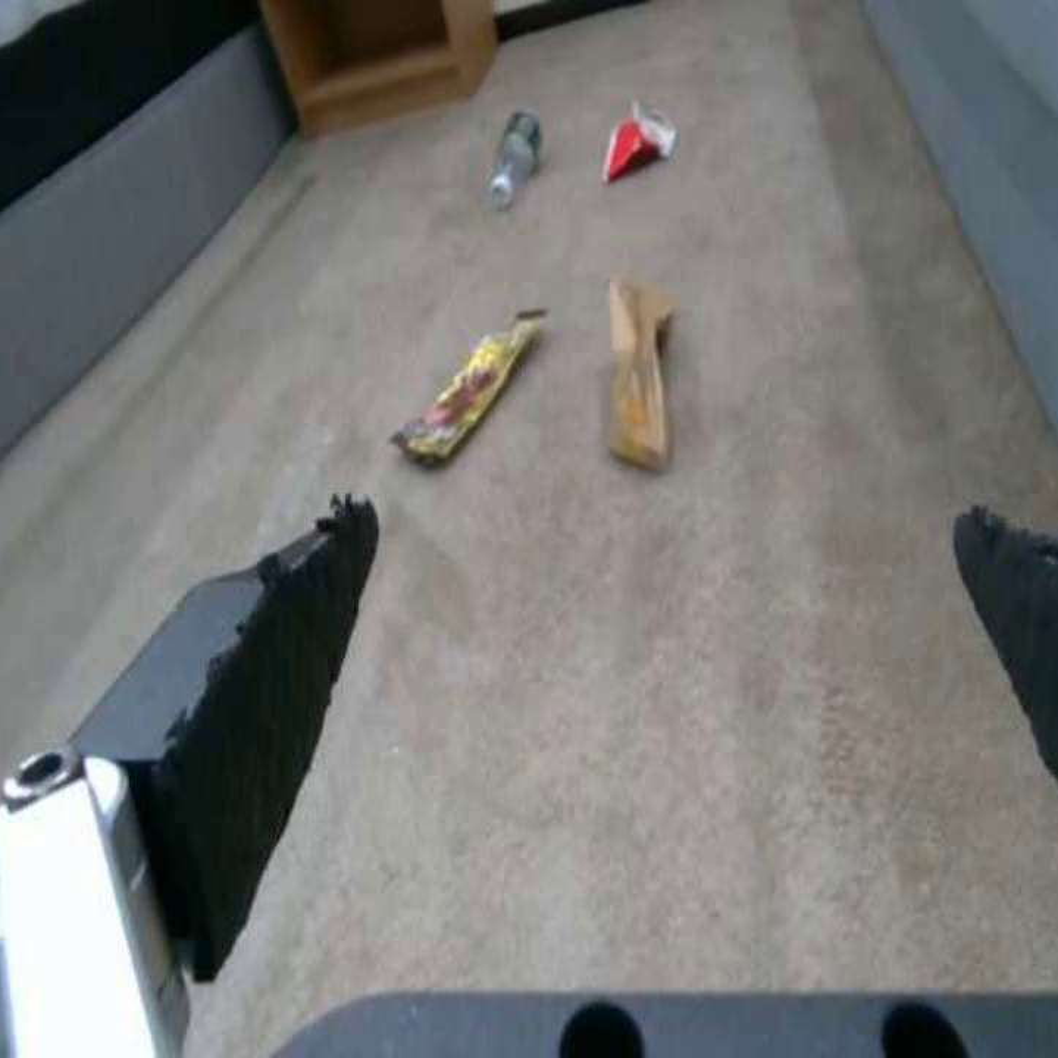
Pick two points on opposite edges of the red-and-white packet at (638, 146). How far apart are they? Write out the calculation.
Real size ≈ 12.9 cm
Edge pixels: (614, 179), (662, 114)
Size in the image = √((662 − 614)² + (179 − 114)²) = 81 px
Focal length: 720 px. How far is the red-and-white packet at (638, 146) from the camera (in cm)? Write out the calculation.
Depth = focal length × real size ÷ size in the image = 720 × 12.9 ÷ 81 = 114.7 cm
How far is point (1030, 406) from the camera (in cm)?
60.3
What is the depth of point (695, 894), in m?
0.420
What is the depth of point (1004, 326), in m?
0.676
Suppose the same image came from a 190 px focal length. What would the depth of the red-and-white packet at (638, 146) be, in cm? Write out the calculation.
Depth = focal length × real size ÷ size in the image = 190 × 12.9 ÷ 81 = 30.3 cm
